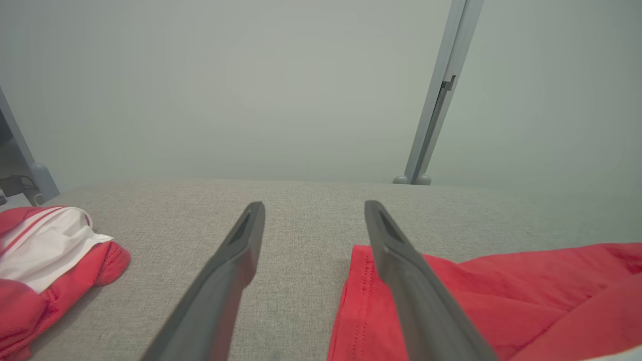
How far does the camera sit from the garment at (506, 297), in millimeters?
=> Approx. 177 millimeters.
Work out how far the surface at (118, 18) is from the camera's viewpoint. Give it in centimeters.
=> Approx. 47.8 centimeters.
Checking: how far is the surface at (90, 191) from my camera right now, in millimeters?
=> Approx. 324 millimeters.
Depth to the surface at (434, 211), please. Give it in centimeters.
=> Approx. 32.5 centimeters.
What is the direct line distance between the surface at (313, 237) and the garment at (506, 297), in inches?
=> Approx. 6.6 inches.
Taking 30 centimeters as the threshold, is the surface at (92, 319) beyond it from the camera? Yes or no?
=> No.
